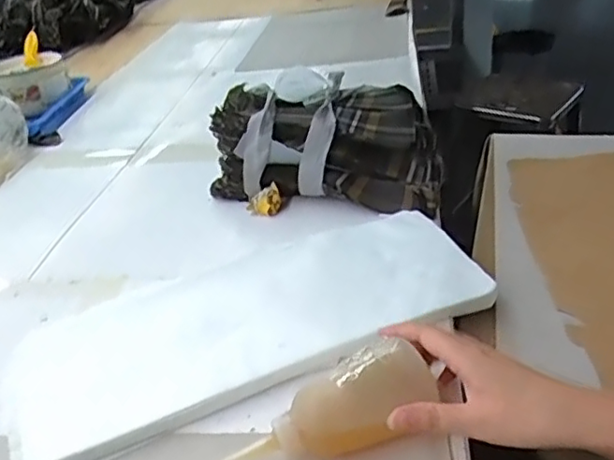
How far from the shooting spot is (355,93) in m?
0.789

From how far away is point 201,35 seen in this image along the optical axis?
1.477m

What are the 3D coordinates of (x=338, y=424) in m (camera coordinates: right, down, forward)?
(0.022, 0.134, 0.426)

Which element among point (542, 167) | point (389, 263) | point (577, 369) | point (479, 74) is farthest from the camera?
point (479, 74)

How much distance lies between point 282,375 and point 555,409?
8.32 inches

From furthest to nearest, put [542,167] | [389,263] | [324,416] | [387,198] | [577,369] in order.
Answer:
[542,167]
[387,198]
[389,263]
[577,369]
[324,416]

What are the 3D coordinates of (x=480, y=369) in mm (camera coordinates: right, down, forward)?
(116, 93, 412)

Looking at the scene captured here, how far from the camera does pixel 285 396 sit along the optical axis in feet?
1.620

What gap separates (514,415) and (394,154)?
0.396 metres

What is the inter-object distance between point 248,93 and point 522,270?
0.422 meters

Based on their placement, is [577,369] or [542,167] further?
[542,167]

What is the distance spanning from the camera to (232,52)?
136.4 centimetres

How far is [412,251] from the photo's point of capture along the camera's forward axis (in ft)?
2.018

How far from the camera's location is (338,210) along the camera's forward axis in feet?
2.365

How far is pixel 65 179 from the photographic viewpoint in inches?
34.55

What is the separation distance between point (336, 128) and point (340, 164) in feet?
0.141

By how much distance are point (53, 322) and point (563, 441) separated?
47.5 cm

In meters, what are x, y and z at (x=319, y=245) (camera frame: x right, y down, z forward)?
(0.013, 0.016, 0.637)

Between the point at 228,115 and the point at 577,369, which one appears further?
the point at 228,115

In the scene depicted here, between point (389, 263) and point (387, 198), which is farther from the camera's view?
point (387, 198)

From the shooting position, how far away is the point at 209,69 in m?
1.261

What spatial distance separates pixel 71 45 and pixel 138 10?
1.224ft

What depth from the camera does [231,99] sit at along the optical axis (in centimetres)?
82.7
